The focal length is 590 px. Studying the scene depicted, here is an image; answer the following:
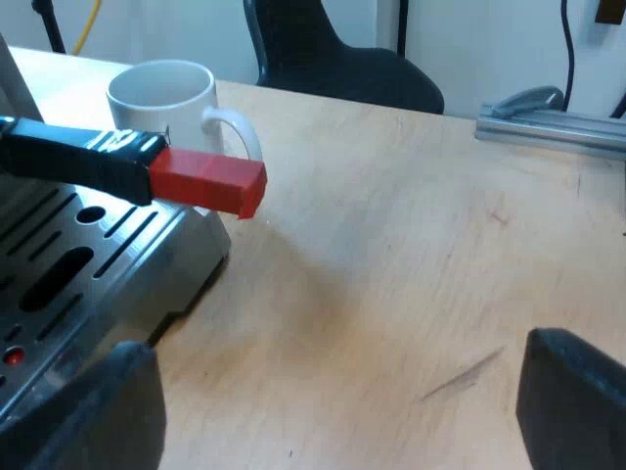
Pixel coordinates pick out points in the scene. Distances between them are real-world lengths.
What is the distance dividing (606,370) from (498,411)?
0.263m

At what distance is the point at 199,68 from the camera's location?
47.4cm

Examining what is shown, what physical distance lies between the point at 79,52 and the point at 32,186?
115.2 cm

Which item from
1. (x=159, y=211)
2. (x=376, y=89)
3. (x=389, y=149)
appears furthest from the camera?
(x=376, y=89)

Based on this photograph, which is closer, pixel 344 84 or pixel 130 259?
pixel 130 259

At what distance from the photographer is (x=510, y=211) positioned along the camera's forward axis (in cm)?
48.2

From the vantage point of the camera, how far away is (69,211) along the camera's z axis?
395 millimetres

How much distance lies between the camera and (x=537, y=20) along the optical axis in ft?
4.094

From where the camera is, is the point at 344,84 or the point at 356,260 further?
the point at 344,84

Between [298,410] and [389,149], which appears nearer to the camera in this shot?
[298,410]

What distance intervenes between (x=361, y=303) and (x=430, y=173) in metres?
0.171

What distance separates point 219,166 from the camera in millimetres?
247

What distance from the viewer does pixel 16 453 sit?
0.259 ft

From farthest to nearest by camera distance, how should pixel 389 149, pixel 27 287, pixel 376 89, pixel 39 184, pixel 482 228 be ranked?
pixel 376 89, pixel 389 149, pixel 482 228, pixel 39 184, pixel 27 287

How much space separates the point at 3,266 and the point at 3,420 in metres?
0.112

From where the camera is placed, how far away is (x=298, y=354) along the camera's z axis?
1.231 feet

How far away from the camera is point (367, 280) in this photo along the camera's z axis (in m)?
0.424

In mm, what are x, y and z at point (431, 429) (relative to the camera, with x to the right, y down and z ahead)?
(62, 101, 335)

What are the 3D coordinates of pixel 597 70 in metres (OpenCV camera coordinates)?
(0.588, -0.380, 1.274)

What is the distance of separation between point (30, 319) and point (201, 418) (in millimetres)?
108

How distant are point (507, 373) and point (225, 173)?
22.1 centimetres

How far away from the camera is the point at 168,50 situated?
135.2 cm

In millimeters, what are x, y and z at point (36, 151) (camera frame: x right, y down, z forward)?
(-123, -42, 258)
